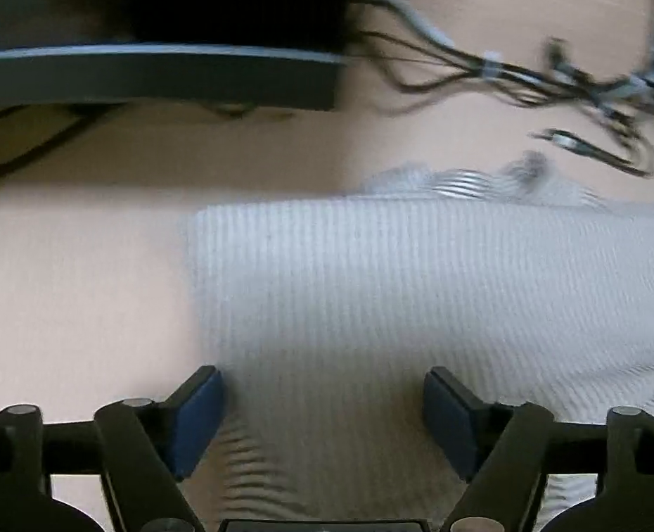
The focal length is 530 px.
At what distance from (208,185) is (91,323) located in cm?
9.3

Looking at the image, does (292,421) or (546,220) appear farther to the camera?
(546,220)

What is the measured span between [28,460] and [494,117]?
1.164 ft

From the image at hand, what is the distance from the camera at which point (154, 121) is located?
0.274m

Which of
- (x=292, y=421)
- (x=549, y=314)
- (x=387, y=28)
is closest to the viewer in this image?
(x=292, y=421)

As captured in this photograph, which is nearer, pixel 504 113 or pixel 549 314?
pixel 549 314

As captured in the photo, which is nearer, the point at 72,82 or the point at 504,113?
the point at 72,82

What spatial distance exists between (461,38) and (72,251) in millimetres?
320

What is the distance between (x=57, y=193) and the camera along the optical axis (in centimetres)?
22.3

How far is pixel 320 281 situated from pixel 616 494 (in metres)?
0.124

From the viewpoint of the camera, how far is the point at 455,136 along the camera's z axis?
323 millimetres

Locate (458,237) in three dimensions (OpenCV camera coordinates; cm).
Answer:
(5.0, -1.1, 19.5)

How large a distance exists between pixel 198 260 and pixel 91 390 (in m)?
0.059

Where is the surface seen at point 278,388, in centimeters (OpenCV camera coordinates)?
(-1.5, 3.7, 15.4)

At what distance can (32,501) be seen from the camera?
0.201 feet

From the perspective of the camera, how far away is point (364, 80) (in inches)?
13.68

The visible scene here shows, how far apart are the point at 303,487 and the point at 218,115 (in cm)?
21.6

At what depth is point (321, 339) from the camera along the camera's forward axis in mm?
165

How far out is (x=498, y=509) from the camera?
0.227 ft

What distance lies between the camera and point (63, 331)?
177mm

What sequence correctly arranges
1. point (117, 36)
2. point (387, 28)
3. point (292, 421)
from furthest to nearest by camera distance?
point (387, 28) → point (292, 421) → point (117, 36)

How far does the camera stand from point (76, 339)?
6.95 inches

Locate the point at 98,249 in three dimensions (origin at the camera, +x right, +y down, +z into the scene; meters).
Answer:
(-0.096, -0.006, 0.207)
